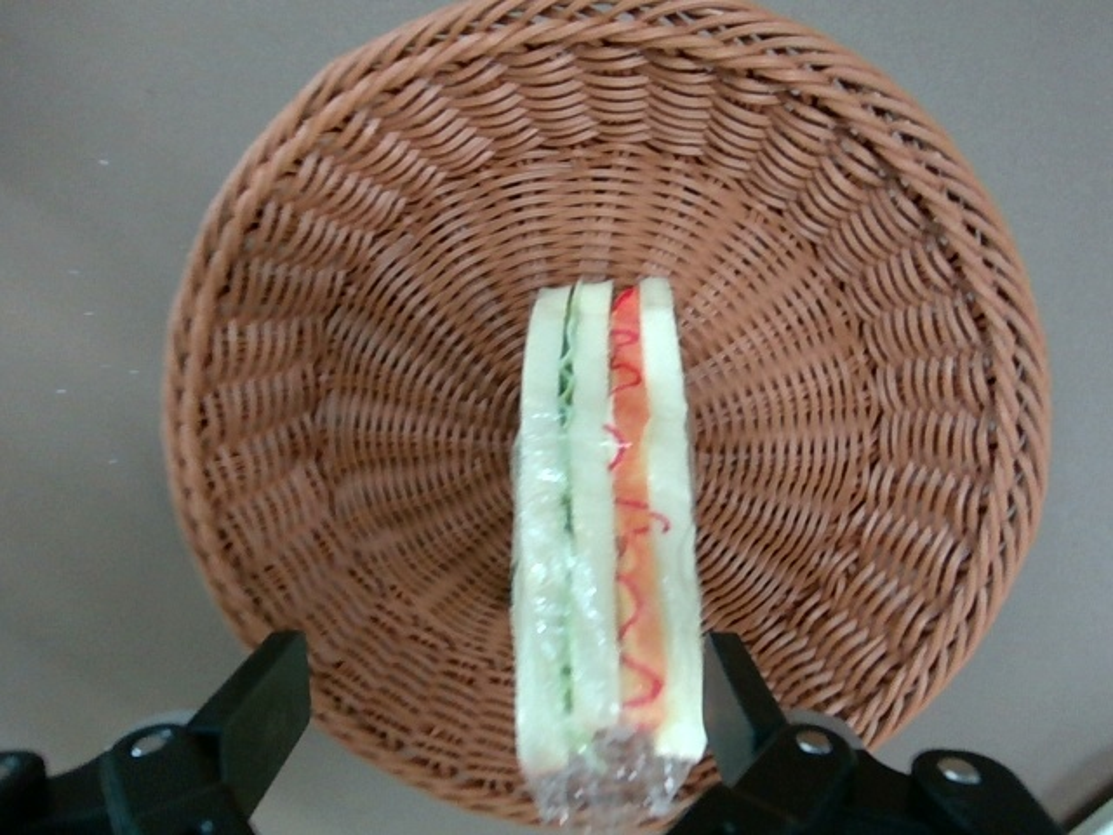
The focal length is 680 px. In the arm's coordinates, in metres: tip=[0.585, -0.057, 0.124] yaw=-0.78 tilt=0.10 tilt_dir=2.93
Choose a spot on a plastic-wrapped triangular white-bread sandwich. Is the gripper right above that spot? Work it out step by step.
Plastic-wrapped triangular white-bread sandwich: at (607, 554)
Where the gripper would land: (522, 600)
Error right in the picture: about 0.023 m
Error up in the picture: about 0.013 m
Picture right, in the arm's axes = (cos(yaw), sin(yaw)) = (cos(-0.78), sin(-0.78)) = (0.711, -0.703)
Picture up, in the arm's axes = (-sin(yaw), cos(yaw)) = (0.703, 0.711)
Move = error right * picture right + error up * picture up = 0.023 * (0.711, -0.703) + 0.013 * (0.703, 0.711) = (0.025, -0.007) m
New position = tip + move = (0.585, -0.057) + (0.025, -0.007) = (0.610, -0.064) m
Length of the move = sqrt(0.025^2 + (-0.007)^2) = 0.026 m
Lined up (within 0.02 m)? 0.026 >= 0.02, so no
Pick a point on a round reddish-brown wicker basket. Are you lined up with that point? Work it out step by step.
Round reddish-brown wicker basket: at (315, 313)
Where the gripper would land: (522, 600)
Error right in the picture: about -0.089 m
Error up in the picture: about 0.074 m
Picture right, in the arm's axes = (cos(yaw), sin(yaw)) = (cos(-0.78), sin(-0.78)) = (0.711, -0.703)
Picture up, in the arm's axes = (-sin(yaw), cos(yaw)) = (0.703, 0.711)
Move = error right * picture right + error up * picture up = -0.089 * (0.711, -0.703) + 0.074 * (0.703, 0.711) = (-0.011, 0.115) m
New position = tip + move = (0.585, -0.057) + (-0.011, 0.115) = (0.574, 0.058) m
Length of the move = sqrt((-0.011)^2 + 0.115^2) = 0.116 m
Lined up (within 0.02 m)? 0.116 >= 0.02, so no
